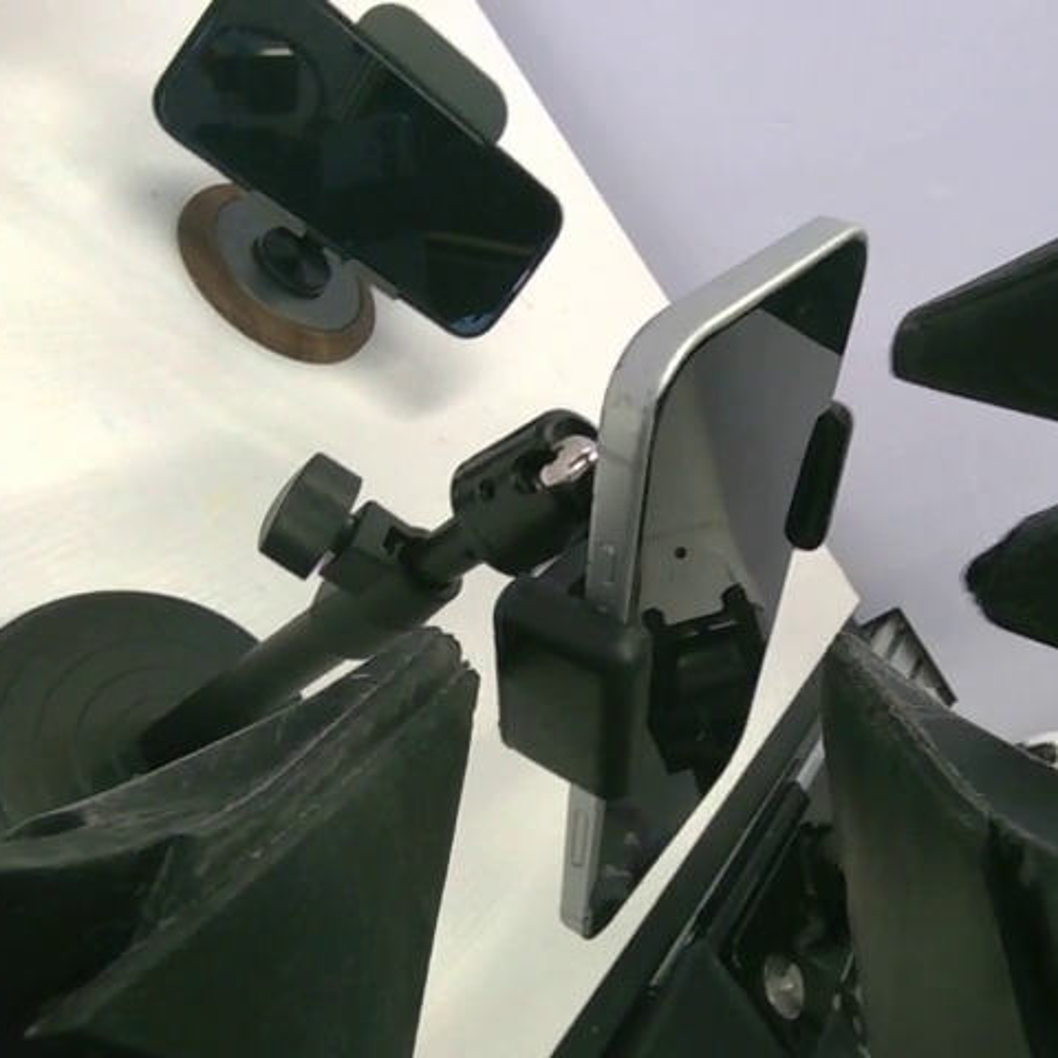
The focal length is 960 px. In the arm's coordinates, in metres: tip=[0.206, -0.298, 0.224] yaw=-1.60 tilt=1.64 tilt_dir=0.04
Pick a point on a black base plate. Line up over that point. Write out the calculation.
Black base plate: pixel (45, 706)
Where the gripper would land: (641, 645)
Offset right in the image ≈ -0.043 m
Offset up in the image ≈ 0.060 m, after correcting for the viewing angle (in raw pixels, the point is below the landing spot)
Image right, in the arm's axes = (cos(yaw), sin(yaw)) = (cos(-1.60), sin(-1.60)) = (-0.029, -1.000)
Image up, in the arm's axes = (-sin(yaw), cos(yaw)) = (1.000, -0.029)
Move = offset right × image right + offset up × image up = -0.043 × (-0.029, -1.000) + 0.060 × (1.000, -0.029) = (0.061, 0.041) m
Goal = tip + move = (0.206, -0.298) + (0.061, 0.041) = (0.267, -0.257) m
Length of the move = √(0.061² + 0.041²) = 0.073 m
Lined up before the move (within 0.02 m)? 0.073 ≥ 0.02, so no
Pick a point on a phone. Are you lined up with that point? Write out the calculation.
Phone: pixel (285, 100)
Where the gripper would land: (641, 645)
Offset right in the image ≈ -0.086 m
Offset up in the image ≈ 0.272 m
Image right, in the arm's axes = (cos(yaw), sin(yaw)) = (cos(-1.60), sin(-1.60)) = (-0.029, -1.000)
Image up, in the arm's axes = (-sin(yaw), cos(yaw)) = (1.000, -0.029)
Move = offset right × image right + offset up × image up = -0.086 × (-0.029, -1.000) + 0.272 × (1.000, -0.029) = (0.274, 0.078) m
Goal = tip + move = (0.206, -0.298) + (0.274, 0.078) = (0.480, -0.220) m
Length of the move = √(0.274² + 0.078²) = 0.285 m
Lined up (within 0.02 m)? 0.285 ≥ 0.02, so no
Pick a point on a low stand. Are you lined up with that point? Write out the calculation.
Low stand: pixel (278, 285)
Where the gripper would land: (641, 645)
Offset right in the image ≈ -0.045 m
Offset up in the image ≈ 0.280 m
Image right, in the arm's axes = (cos(yaw), sin(yaw)) = (cos(-1.60), sin(-1.60)) = (-0.029, -1.000)
Image up, in the arm's axes = (-sin(yaw), cos(yaw)) = (1.000, -0.029)
Move = offset right × image right + offset up × image up = -0.045 × (-0.029, -1.000) + 0.280 × (1.000, -0.029) = (0.281, 0.037) m
Goal = tip + move = (0.206, -0.298) + (0.281, 0.037) = (0.487, -0.261) m
Length of the move = √(0.281² + 0.037²) = 0.283 m
Lined up (within 0.02 m)? 0.283 ≥ 0.02, so no
